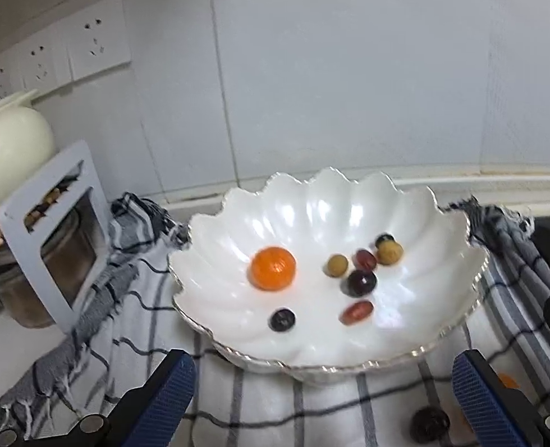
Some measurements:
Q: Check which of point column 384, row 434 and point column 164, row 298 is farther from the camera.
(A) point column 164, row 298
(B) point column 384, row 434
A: (A)
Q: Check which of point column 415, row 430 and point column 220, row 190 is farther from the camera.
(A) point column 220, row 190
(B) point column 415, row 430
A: (A)
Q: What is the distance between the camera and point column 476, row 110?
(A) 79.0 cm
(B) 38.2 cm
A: (B)
